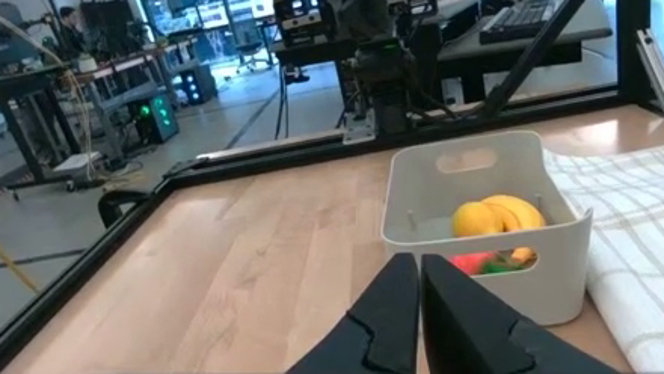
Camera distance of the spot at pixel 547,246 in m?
0.290
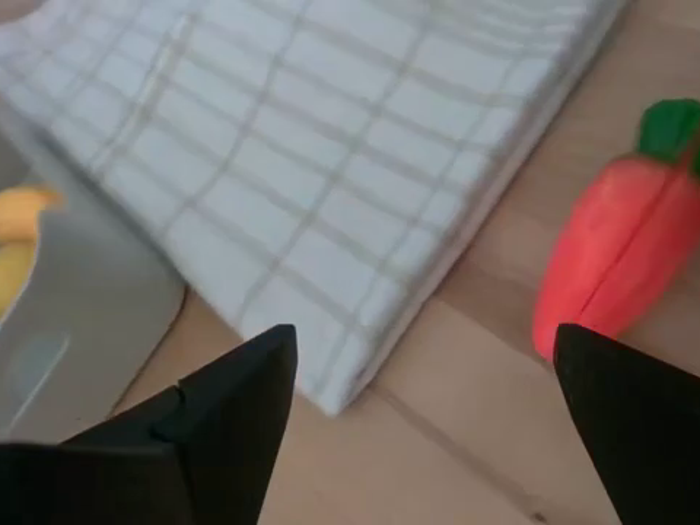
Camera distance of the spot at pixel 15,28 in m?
0.354
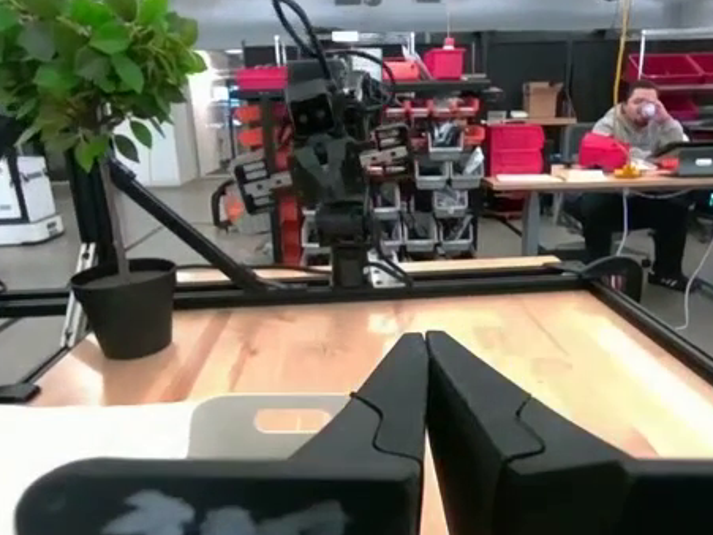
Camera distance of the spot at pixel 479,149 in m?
2.145
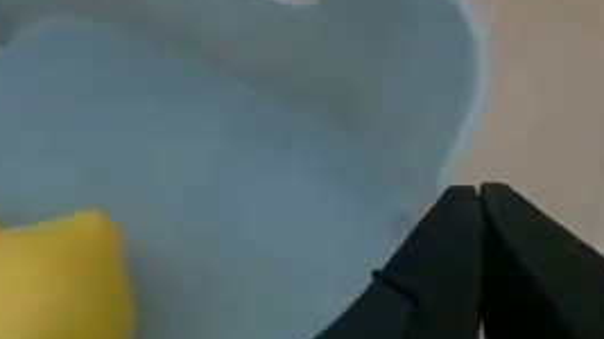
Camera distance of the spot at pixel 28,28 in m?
0.216
